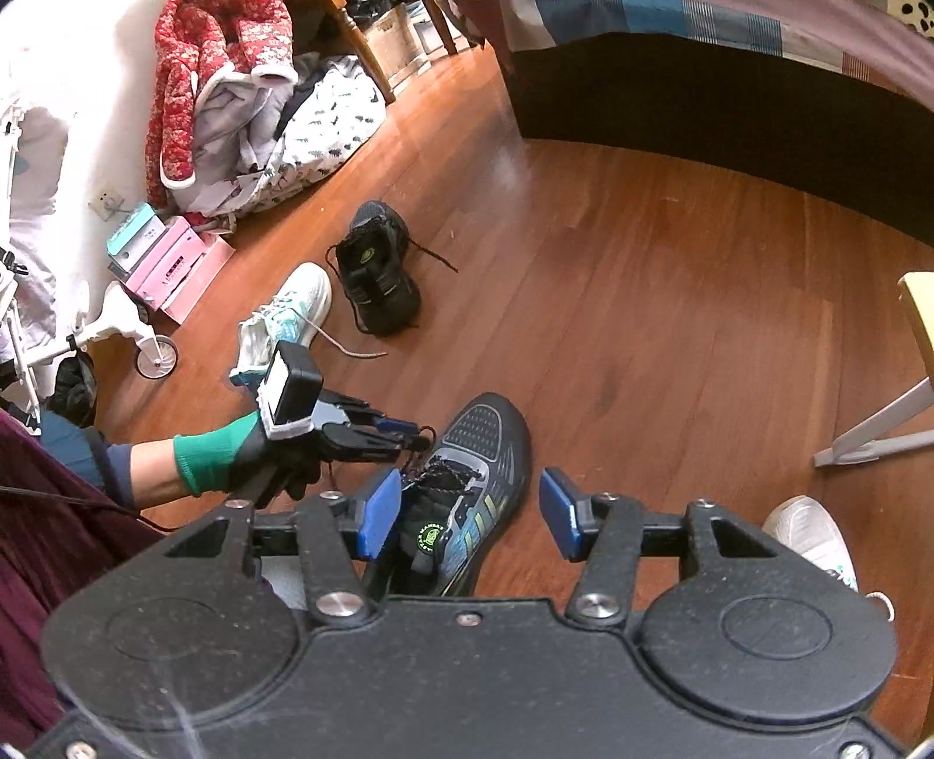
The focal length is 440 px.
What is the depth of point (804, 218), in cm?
49.1
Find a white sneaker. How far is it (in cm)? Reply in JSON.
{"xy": [802, 525], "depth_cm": 29.8}
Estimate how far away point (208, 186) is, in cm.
85.9
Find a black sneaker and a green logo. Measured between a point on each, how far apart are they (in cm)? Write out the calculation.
Black sneaker: at (459, 501), depth ≈ 39.7 cm
Green logo: at (429, 533), depth ≈ 38.3 cm
Offset across the image ≈ 3.9 cm
Depth offset = 39.7 - 38.3 = 1.4 cm
Straight-line distance = sqrt(offset across the image^2 + depth offset^2) = sqrt(3.9^2 + 1.4^2) = 4.1 cm
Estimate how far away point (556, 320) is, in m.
0.547
